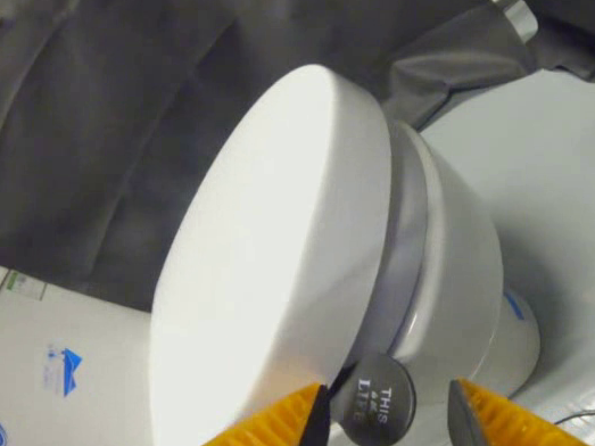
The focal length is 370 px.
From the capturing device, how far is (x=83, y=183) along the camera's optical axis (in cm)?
84.8

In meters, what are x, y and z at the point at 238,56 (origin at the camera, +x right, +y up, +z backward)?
(-0.169, 0.461, -0.803)

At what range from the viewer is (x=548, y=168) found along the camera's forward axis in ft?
1.666

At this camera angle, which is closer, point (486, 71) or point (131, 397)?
point (131, 397)

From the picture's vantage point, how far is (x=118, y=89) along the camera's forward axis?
0.751 m

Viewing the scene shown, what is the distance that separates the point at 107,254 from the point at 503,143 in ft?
3.532

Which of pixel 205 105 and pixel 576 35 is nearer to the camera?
pixel 576 35

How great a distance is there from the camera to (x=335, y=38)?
790 mm

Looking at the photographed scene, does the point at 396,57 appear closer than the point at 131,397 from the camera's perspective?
No

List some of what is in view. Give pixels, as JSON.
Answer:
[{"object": "white toilet lid", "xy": [272, 272]}, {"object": "toilet bowl", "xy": [454, 283]}, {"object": "tank", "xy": [44, 374]}]

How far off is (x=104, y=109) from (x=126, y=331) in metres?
0.600

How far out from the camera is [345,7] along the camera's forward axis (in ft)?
2.372

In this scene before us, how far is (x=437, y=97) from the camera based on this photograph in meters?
0.849

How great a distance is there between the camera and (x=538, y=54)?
627 mm

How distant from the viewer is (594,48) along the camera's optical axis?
0.442 meters

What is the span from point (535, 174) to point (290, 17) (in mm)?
674

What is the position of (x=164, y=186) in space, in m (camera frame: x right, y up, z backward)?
(-0.367, 0.116, -0.948)

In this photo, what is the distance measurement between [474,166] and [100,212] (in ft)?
3.087
